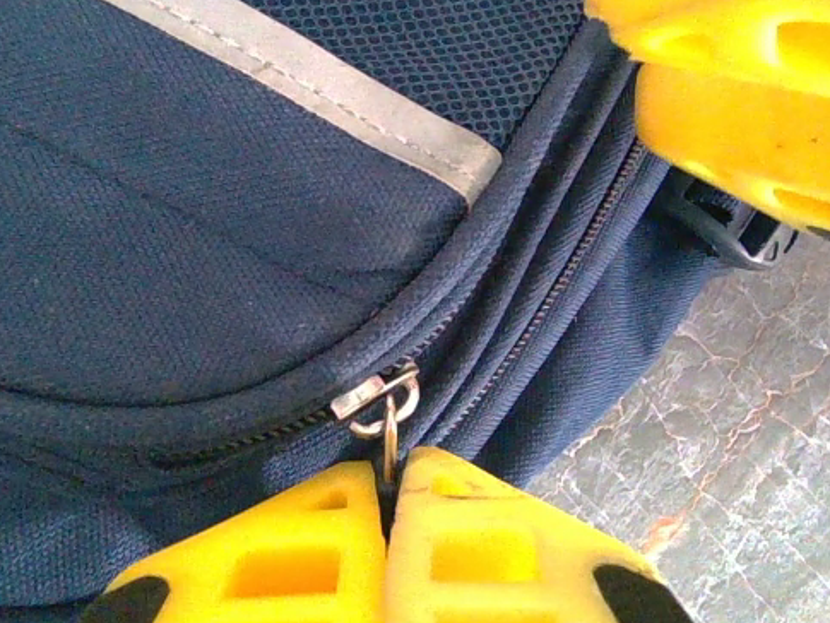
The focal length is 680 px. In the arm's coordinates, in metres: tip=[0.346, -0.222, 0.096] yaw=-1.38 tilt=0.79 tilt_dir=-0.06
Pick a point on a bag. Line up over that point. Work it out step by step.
Bag: pixel (240, 122)
Where the gripper would land: (326, 475)
Gap right in the image ≈ -0.025 m
Gap up in the image ≈ 0.055 m
Image right, in the arm's axes = (cos(yaw), sin(yaw)) = (cos(-1.38), sin(-1.38)) = (0.190, -0.982)
Image up, in the arm's axes = (-sin(yaw), cos(yaw)) = (0.982, 0.190)
Move = gap right * image right + gap up * image up = -0.025 * (0.190, -0.982) + 0.055 * (0.982, 0.190) = (0.049, 0.035) m
Target = tip + move = (0.346, -0.222) + (0.049, 0.035) = (0.395, -0.187) m
Length of the move = sqrt(0.049^2 + 0.035^2) = 0.060 m
Lined up to begin with (within 0.02 m)? 0.060 >= 0.02, so no
